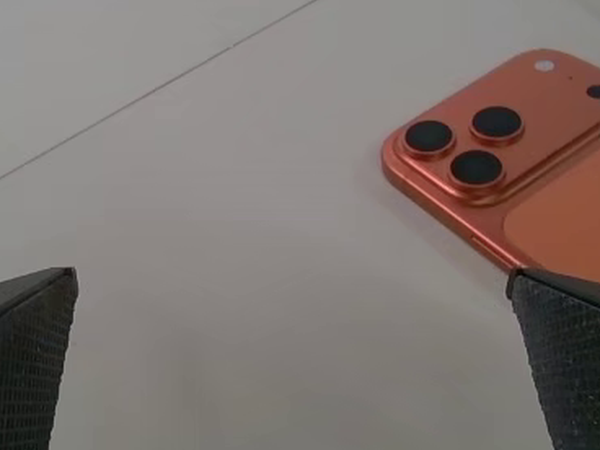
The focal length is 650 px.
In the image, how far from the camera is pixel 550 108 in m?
0.215

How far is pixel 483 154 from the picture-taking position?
0.204 metres

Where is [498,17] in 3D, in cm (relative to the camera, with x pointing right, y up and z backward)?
(7.8, 8.2, -26.3)

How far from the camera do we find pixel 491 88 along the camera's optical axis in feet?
0.736

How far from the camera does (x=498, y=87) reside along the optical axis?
225 millimetres

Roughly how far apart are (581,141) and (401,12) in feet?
0.347

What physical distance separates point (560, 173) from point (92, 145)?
169mm

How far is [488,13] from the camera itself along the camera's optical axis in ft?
0.874

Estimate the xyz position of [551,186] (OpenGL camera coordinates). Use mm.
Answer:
(73, 11, -195)

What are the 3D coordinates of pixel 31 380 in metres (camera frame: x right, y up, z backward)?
(-0.034, -0.020, -0.078)

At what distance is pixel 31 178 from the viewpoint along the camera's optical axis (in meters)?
0.244

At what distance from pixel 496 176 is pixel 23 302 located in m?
0.152

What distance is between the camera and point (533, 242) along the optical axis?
0.598 ft

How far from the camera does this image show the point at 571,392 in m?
0.088

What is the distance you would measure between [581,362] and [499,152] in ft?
0.424

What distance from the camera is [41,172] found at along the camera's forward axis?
0.246 metres
